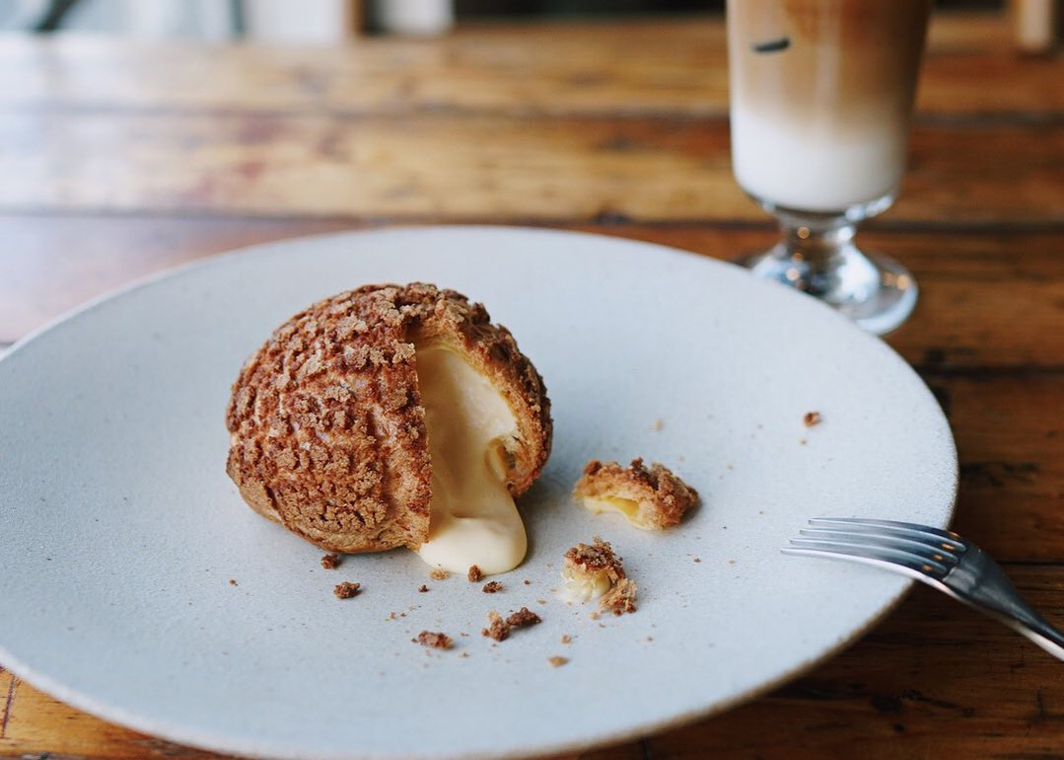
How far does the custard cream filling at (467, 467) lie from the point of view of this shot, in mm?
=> 485 millimetres
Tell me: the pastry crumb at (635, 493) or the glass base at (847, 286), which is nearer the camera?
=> the pastry crumb
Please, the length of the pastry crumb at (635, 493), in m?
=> 0.031 metres
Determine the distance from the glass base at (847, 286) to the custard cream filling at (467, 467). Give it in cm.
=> 20.0 centimetres
